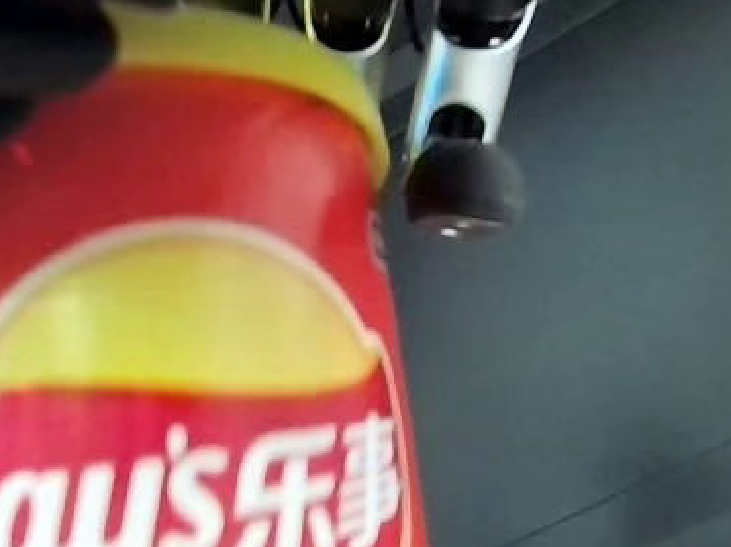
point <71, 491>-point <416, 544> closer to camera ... point <71, 491>
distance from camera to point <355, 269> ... 3.0 inches
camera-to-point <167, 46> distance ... 2.6 inches
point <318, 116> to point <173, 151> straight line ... 0.7 inches
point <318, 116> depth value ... 2.9 inches
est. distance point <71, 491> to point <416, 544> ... 1.7 inches
